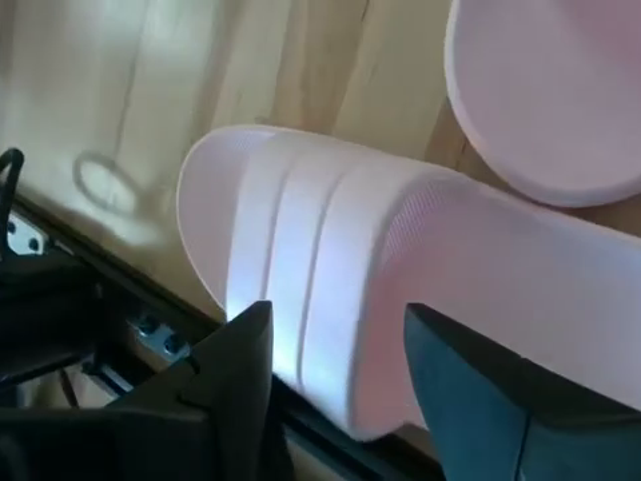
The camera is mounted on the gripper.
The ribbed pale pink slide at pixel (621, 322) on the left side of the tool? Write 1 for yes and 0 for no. 0
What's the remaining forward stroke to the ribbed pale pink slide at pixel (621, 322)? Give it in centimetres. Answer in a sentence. In the pointing direction, the distance still to close between the jaws and the ribbed pale pink slide at pixel (621, 322) is 2.2cm.
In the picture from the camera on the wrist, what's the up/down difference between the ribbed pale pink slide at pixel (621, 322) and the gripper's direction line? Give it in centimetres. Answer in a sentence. Relative to where the jaws point in the wrist view, the ribbed pale pink slide at pixel (621, 322) is 1.4cm down.
